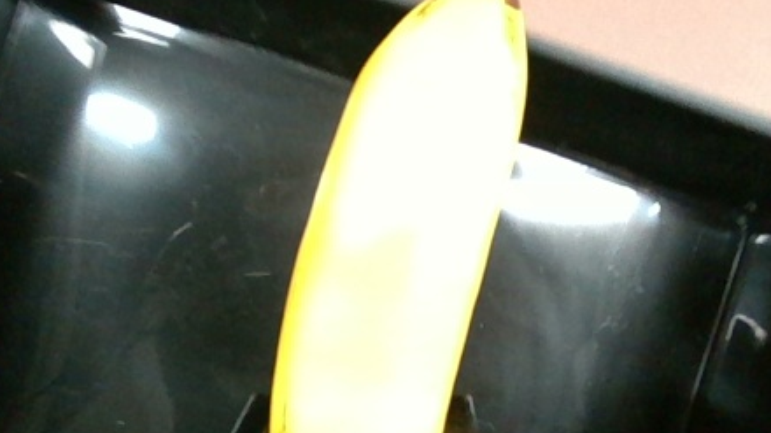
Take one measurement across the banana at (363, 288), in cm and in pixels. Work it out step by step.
Real size ≈ 3.4 cm
Opposite edges: (294, 274), (472, 310)
Apparent size = √((472 − 294)² + (310 − 274)²) = 182 px
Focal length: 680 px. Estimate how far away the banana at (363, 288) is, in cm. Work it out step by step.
Distance = focal length × real size ÷ apparent size = 680 × 3.4 ÷ 182 = 12.7 cm
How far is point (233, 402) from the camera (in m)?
0.262
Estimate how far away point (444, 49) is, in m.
0.123
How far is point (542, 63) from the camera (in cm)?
18.0
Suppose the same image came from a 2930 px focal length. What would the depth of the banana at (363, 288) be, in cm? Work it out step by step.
Distance = focal length × real size ÷ apparent size = 2930 × 3.4 ÷ 182 = 54.7 cm
